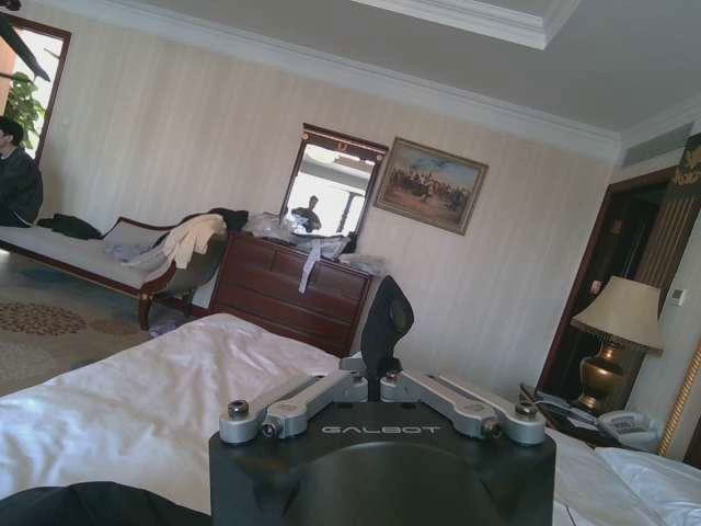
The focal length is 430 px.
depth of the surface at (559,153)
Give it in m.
3.50 m

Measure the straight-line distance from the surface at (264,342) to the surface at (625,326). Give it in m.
1.77 m

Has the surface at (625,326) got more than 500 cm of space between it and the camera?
nope

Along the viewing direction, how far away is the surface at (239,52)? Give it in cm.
377 cm

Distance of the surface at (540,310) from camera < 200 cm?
nope

